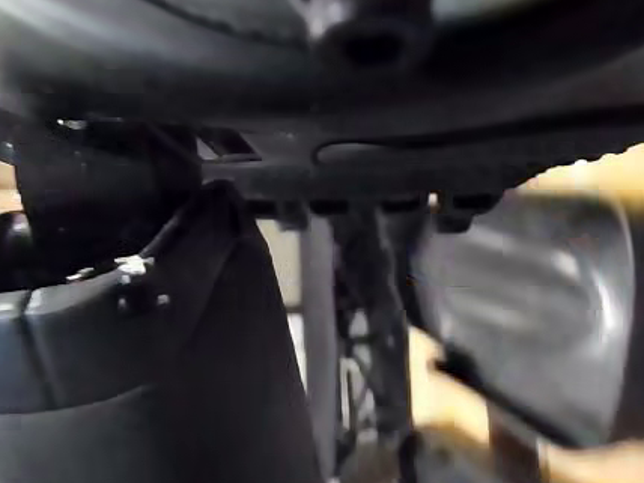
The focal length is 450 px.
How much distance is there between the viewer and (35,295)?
0.177ft

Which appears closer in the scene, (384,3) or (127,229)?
(384,3)

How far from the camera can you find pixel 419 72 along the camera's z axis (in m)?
0.055

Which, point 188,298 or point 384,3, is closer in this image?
point 384,3

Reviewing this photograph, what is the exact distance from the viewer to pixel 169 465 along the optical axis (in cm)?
5.9

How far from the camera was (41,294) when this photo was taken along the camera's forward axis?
0.054m

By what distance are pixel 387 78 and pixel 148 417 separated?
2.05 inches

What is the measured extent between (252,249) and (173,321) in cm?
2.3

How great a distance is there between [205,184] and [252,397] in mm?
36

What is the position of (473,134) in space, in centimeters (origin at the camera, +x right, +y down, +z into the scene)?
(2.2, -1.6, 6.8)

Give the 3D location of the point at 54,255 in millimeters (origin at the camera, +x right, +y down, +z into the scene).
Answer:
(-39, 2, 67)

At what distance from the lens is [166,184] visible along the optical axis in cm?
6.9

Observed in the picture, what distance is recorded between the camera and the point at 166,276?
62mm

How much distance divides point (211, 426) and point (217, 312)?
0.66 inches

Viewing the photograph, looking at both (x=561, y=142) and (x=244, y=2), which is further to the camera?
(x=561, y=142)

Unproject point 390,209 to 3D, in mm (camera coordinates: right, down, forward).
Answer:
(15, -7, 101)

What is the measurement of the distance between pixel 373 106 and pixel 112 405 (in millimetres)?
51

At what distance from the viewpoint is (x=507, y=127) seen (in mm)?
67

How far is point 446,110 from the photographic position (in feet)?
0.202

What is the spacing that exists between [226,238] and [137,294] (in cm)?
2.1

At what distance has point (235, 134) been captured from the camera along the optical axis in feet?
0.223
